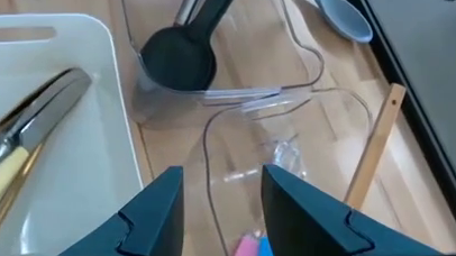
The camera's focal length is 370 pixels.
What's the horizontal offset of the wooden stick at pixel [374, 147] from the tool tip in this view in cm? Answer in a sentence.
It's 14.8 cm to the right.
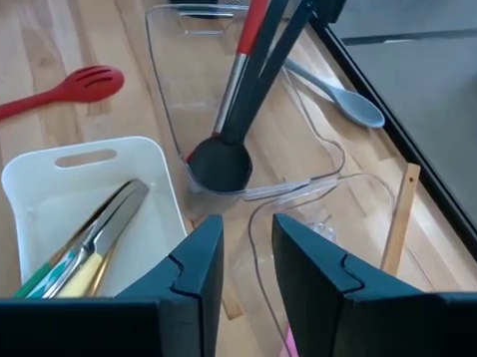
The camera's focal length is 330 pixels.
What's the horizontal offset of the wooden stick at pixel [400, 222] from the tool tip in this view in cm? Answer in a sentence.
It's 16.7 cm to the right.
